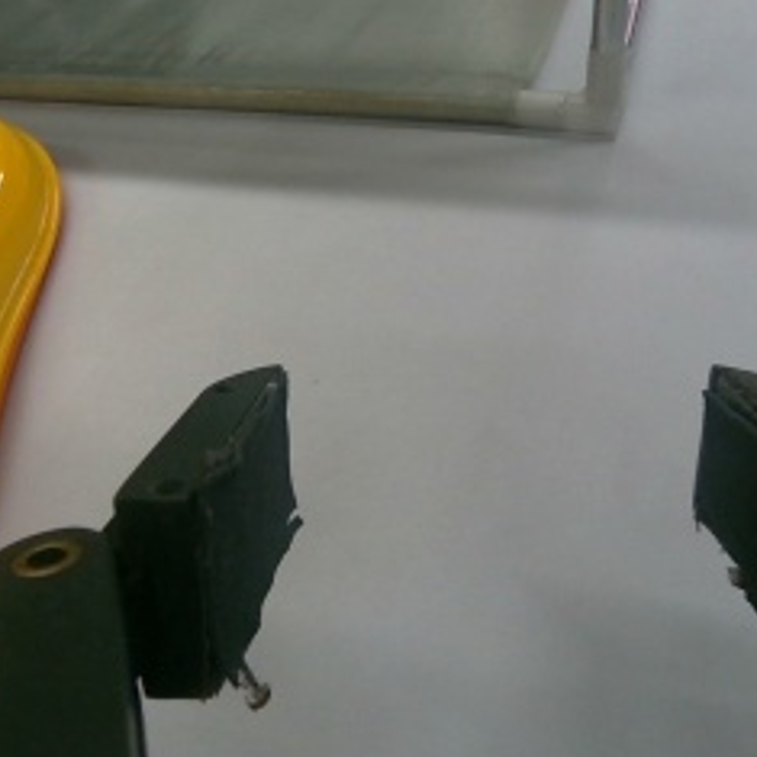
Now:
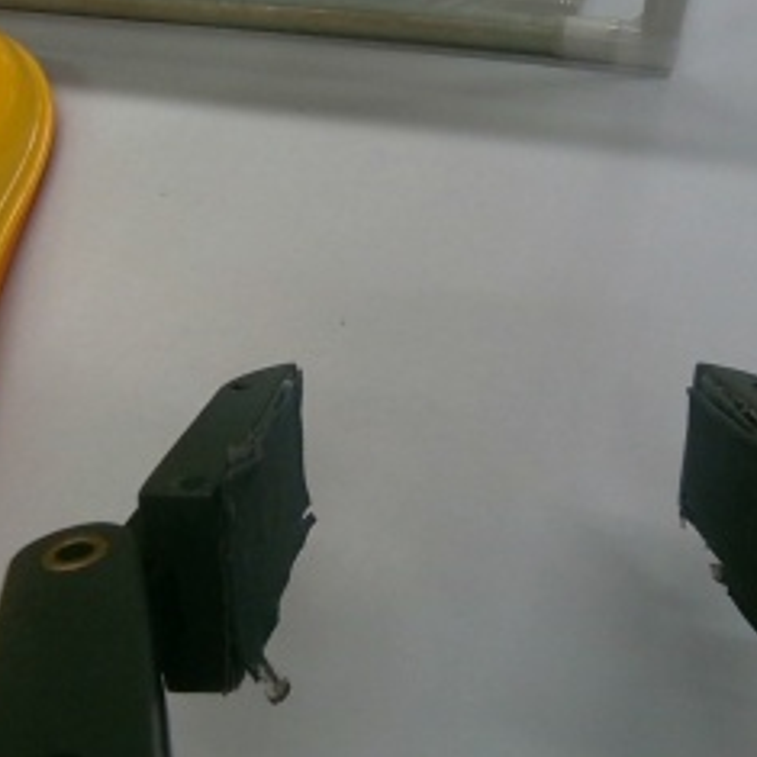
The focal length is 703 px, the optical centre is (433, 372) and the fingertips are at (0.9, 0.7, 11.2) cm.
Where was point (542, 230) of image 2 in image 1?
[499, 287]
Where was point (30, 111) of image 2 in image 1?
[40, 196]
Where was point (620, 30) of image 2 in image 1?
[567, 102]
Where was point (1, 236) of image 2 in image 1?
[15, 313]
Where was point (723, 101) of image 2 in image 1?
[662, 162]
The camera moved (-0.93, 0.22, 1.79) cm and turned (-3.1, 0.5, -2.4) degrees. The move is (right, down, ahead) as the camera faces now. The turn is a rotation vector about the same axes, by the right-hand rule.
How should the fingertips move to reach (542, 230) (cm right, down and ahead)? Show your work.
In image 1: (499, 287)
Lens distortion: small
Without the rotation = (499, 287) rotated by (3.1, -0.5, 2.4) degrees = (498, 251)
Disparity in x = 498 − 542 = -44 px
Pixels from centre = 498 − 433 = 65 px
Depth = (focal length × move right − pixels from centre × move ahead) / disparity = (703 × (-0.93) − 65 × 1.79) / (-44) = (-653.79 − 116.35) / (-44) = -770.14 / (-44) = 17.5 cm
Right of the camera = (x − centre x) × depth / focal length = (542 − 433) × 17.5 / 703 = 2.7 cm
Down from the camera = (y − centre y) × depth / focal length = (230 − 372) × 17.5 / 703 = -3.5 cm
From the fingertips = (right, down, depth) − fingertips = (2.7, -3.5, 17.5) − (0.9, 0.7, 11.2) = (1.8, -4.2, 6.3) cm
Would the fingertips close on that exact spot? no
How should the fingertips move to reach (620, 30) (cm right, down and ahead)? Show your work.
In image 1: (567, 102)
Lens distortion: small
Without the rotation = (567, 102) rotated by (3.1, -0.5, 2.4) degrees = (576, 64)
Disparity in x = 576 − 620 = -44 px
Pixels from centre = 576 − 433 = 143 px
Depth = (focal length × move right − pixels from centre × move ahead) / disparity = (703 × (-0.93) − 143 × 1.79) / (-44) = (-653.79 − 255.97) / (-44) = -909.76 / (-44) = 20.7 cm
Right of the camera = (x − centre x) × depth / focal length = (620 − 433) × 20.7 / 703 = 5.5 cm
Down from the camera = (y − centre y) × depth / focal length = (30 − 372) × 20.7 / 703 = -10.1 cm
From the fingertips = (right, down, depth) − fingertips = (5.5, -10.1, 20.7) − (0.9, 0.7, 11.2) = (4.6, -10.8, 9.5) cm
Would the fingertips close on that exact spot? no
